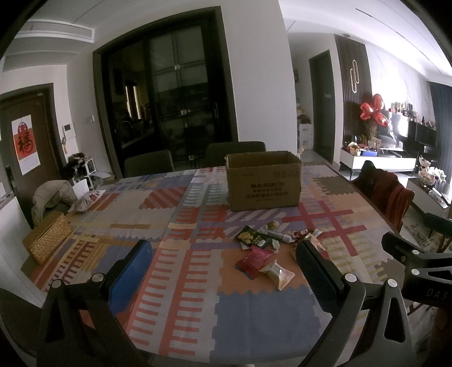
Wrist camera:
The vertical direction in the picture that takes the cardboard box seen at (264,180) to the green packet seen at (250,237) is down.
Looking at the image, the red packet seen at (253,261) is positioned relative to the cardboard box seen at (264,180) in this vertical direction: down.
